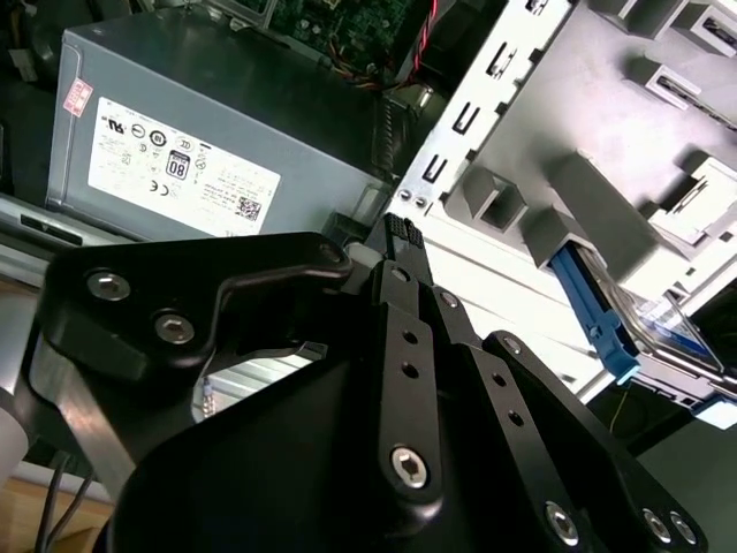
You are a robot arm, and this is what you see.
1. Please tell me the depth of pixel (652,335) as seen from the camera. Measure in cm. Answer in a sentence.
It's about 27.6 cm away.
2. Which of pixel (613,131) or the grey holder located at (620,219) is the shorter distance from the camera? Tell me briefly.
The grey holder located at (620,219).
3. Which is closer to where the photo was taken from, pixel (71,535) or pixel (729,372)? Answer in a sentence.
Pixel (729,372) is closer to the camera.
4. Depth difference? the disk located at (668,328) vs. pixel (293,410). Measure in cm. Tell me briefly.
Just about 22.3 cm.
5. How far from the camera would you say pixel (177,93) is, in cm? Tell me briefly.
Depth: 17.9 cm.
